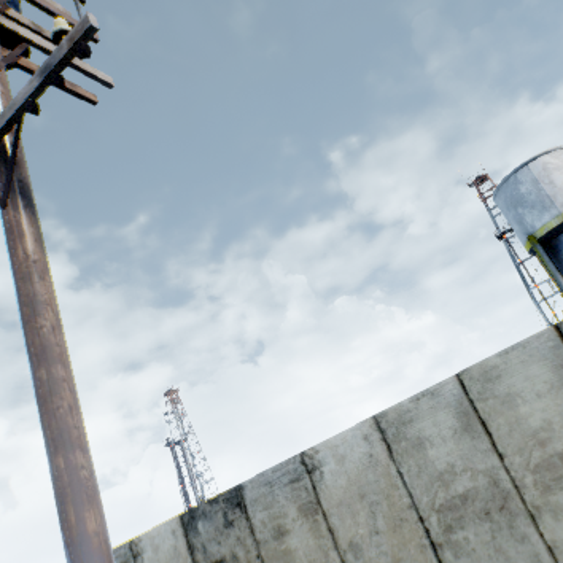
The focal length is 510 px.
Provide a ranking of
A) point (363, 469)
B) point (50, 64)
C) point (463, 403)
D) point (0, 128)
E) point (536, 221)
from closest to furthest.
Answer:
point (50, 64), point (0, 128), point (463, 403), point (363, 469), point (536, 221)

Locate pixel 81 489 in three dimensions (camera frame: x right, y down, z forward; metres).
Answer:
(-1.03, 1.09, 2.74)

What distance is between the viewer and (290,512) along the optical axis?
6.91 metres

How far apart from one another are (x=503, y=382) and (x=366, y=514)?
7.79ft

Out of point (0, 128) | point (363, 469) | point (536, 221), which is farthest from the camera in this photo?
point (536, 221)

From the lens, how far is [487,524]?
18.0ft

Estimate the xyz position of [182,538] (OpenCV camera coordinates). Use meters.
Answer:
(-1.49, 3.93, 7.91)

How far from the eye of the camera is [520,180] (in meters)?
22.3

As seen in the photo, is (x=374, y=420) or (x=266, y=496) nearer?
(x=374, y=420)

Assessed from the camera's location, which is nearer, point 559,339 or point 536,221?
point 559,339

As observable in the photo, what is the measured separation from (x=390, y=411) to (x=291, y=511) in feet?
6.59

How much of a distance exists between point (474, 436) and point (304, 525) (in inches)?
103

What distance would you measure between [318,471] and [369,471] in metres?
0.74

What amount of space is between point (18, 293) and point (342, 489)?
15.9 ft

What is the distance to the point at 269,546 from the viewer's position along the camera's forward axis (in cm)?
701

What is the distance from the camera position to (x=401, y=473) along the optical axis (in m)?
6.11

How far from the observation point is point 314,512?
670 cm

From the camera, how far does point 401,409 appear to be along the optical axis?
622 centimetres

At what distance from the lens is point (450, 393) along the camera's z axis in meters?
5.91

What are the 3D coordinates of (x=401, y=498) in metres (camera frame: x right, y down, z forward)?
(1.47, 2.62, 6.06)

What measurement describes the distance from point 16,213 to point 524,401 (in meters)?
5.14

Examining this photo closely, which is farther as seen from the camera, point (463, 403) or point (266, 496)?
point (266, 496)

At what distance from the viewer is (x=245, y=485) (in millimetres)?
7384
